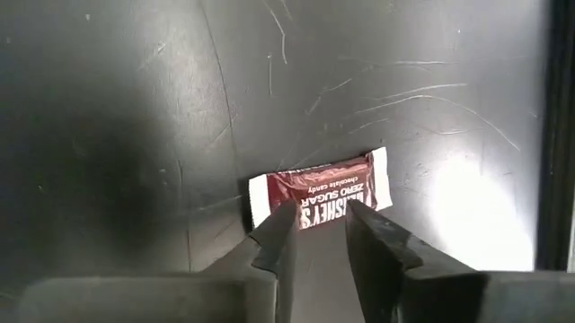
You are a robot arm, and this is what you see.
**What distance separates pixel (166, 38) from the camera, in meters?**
The camera is 0.093 m from pixel (166, 38).

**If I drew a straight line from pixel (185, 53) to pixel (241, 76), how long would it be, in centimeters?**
Close to 2.0 cm.

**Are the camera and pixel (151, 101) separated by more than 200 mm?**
No.

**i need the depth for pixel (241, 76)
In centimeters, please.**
About 10.8 cm.

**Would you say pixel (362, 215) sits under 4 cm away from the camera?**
No.

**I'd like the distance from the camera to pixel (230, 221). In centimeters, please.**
Its depth is about 11.4 cm.

